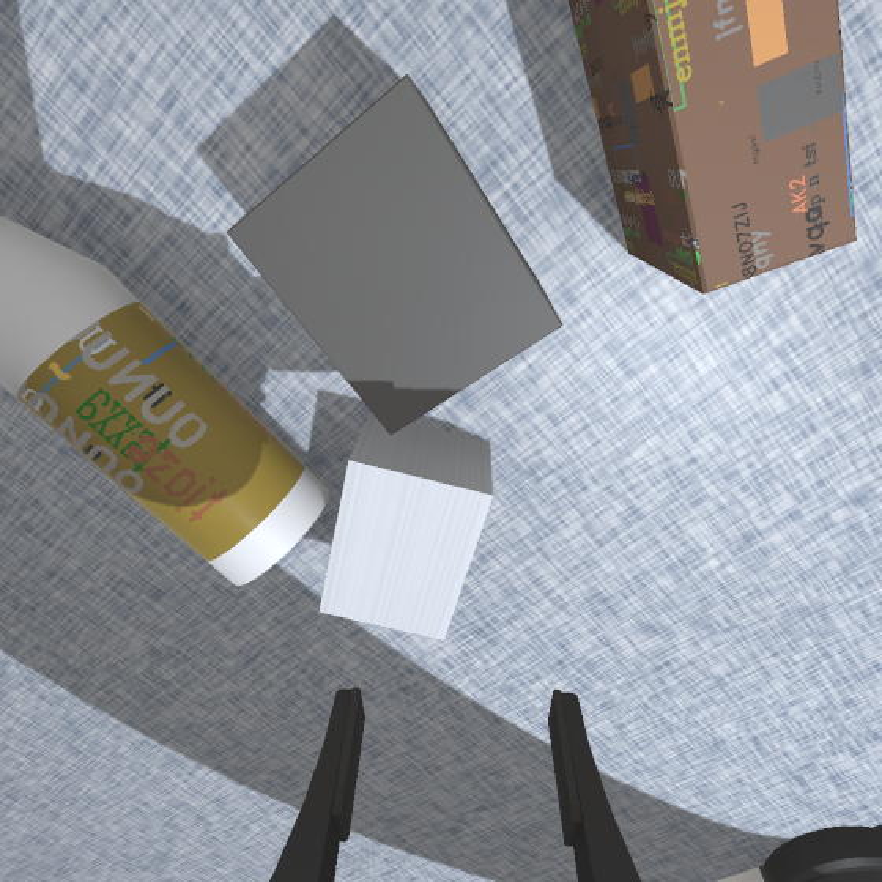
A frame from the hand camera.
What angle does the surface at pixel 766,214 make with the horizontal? 0°
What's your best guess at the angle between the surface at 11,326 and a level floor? 17°
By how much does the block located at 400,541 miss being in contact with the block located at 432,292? 0.023 m
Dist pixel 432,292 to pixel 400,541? 0.099 m
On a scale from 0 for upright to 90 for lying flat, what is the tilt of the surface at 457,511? 90°
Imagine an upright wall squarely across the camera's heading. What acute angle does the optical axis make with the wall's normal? 64°
